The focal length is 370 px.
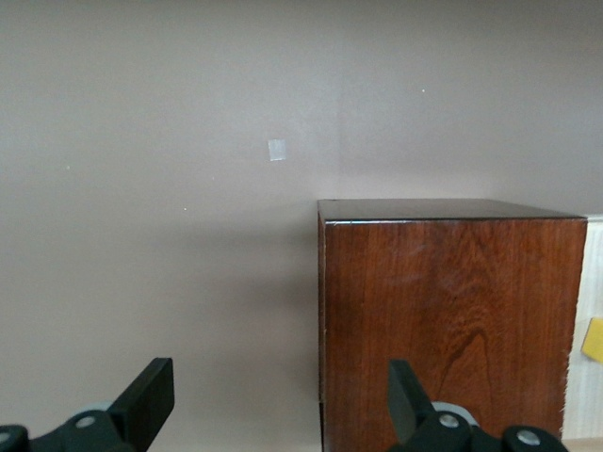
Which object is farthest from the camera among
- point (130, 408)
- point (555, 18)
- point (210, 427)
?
point (210, 427)

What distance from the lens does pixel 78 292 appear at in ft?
1.875

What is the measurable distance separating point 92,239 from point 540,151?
692mm

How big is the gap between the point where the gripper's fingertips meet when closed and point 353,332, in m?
0.214

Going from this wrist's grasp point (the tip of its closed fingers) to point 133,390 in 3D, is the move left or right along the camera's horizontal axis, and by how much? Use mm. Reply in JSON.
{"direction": "left", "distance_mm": 48}

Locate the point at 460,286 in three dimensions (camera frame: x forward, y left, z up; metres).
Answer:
(0.358, -0.154, -0.056)

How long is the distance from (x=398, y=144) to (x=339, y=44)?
164mm

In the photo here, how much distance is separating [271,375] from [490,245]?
408mm

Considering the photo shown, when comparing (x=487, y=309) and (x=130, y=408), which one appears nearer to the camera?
(x=130, y=408)

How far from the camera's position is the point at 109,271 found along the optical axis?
567 millimetres

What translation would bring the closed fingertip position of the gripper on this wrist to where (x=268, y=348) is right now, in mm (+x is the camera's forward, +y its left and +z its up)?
(427, 47, -130)

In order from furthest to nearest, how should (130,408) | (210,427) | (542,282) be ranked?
1. (210,427)
2. (542,282)
3. (130,408)

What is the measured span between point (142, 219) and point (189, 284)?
123 mm

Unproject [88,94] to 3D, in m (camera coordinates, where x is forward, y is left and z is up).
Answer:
(0.521, 0.312, 0.195)

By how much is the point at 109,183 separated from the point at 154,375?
0.488m

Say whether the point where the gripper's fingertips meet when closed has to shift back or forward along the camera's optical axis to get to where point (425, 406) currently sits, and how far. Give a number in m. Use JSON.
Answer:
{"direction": "back", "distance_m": 0.052}

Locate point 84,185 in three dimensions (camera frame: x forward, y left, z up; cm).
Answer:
(54.3, 33.0, 6.8)

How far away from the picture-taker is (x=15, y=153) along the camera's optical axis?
1.751 ft

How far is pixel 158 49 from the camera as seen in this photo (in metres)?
0.512

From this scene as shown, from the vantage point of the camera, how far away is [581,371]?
482 mm

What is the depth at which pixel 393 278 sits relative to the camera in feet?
1.168

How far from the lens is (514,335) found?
36.9 cm

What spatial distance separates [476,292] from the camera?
1.181 ft

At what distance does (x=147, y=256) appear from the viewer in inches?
22.17

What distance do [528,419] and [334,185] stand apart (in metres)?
0.369

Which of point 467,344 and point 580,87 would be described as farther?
point 580,87

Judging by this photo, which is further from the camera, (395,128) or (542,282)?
(395,128)
